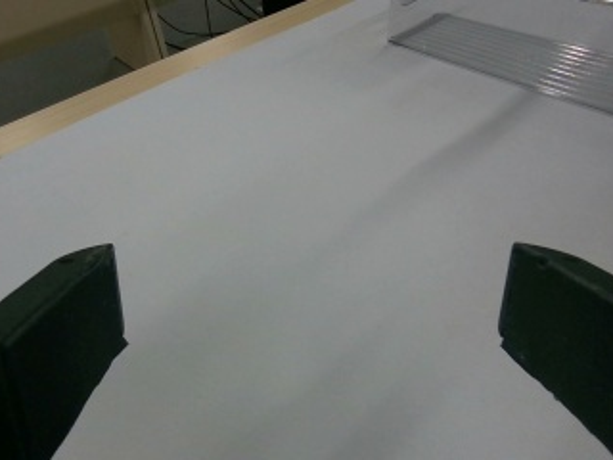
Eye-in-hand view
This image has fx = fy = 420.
sensor-to-point <612, 355> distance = 7 cm
closer to camera (point <192, 286> vs point <330, 397>) = Point <330, 397>
farther item, point <474, 121> vs point <502, 186> = Point <474, 121>
